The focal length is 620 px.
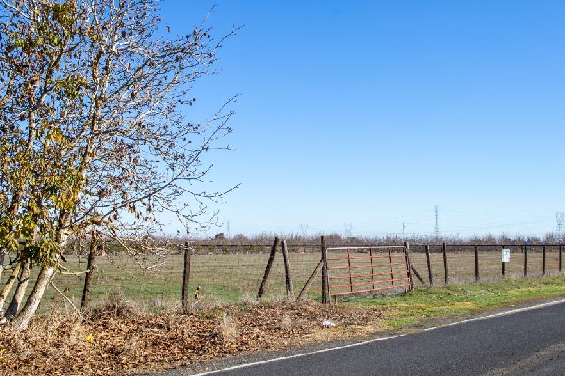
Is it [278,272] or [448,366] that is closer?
[448,366]

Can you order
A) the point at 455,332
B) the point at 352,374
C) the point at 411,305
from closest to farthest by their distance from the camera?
the point at 352,374 < the point at 455,332 < the point at 411,305

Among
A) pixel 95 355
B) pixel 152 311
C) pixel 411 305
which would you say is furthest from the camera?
pixel 411 305

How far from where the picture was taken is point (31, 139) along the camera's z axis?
1071cm

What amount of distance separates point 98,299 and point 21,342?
26.4ft

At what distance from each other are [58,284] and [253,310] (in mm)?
10961

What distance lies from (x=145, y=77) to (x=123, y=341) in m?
5.00

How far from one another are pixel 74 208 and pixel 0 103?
7.05 ft

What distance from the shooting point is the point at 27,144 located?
10.6 m

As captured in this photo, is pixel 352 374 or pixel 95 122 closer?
pixel 352 374

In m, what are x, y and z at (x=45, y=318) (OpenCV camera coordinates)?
(-4.40, 2.41, 11.98)

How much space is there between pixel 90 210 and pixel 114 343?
242 cm

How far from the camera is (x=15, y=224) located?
32.9 feet

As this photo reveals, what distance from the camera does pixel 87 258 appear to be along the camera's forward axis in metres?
13.5

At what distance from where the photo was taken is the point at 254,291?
22.1m

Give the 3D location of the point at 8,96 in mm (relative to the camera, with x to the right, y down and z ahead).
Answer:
(-4667, -1580, 10695)

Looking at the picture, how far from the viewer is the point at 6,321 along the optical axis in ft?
37.1

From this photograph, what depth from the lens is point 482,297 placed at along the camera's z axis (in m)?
19.7

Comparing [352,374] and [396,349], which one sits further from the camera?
[396,349]

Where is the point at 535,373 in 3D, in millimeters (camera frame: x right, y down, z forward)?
(3260, 2379, 8045)

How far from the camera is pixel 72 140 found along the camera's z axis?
11.3 m

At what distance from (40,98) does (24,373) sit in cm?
459

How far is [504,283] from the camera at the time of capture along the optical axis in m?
24.6
